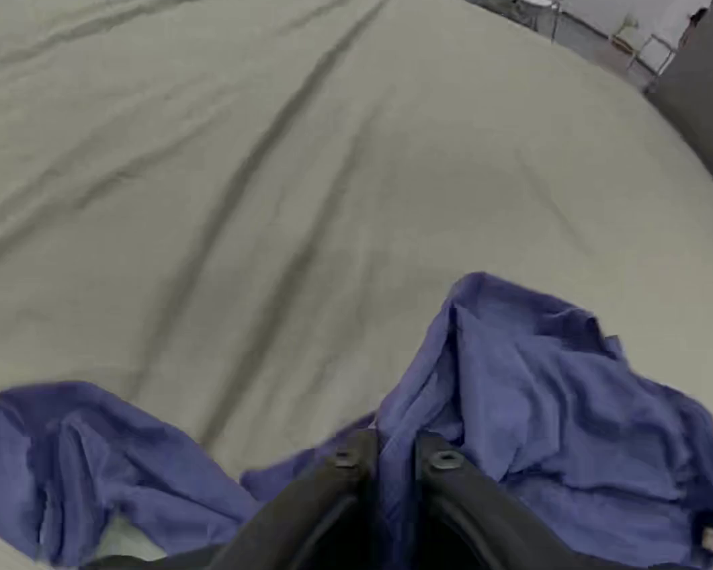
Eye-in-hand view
Guess how far pixel <581, 428> is from the lens. (in inches)
Answer: It's roughly 9.6 inches from the lens.
What's the camera's distance to pixel <693, 530> (inches)?
Answer: That's 6.1 inches.
Pixel <155, 346> vs pixel <277, 171>, which is nearer the lens?
Answer: It's pixel <155, 346>.
From this vantage point, how far off is pixel <611, 327> (inches)?
Answer: About 12.5 inches from the camera.
From where the camera is, is pixel <104, 296> the more distant one compared to pixel <640, 128>? Return a boolean.
Answer: False
what's the real distance pixel <640, 128> to pixel <581, 428>
(in inches)
Answer: It comes to 35.6 inches.
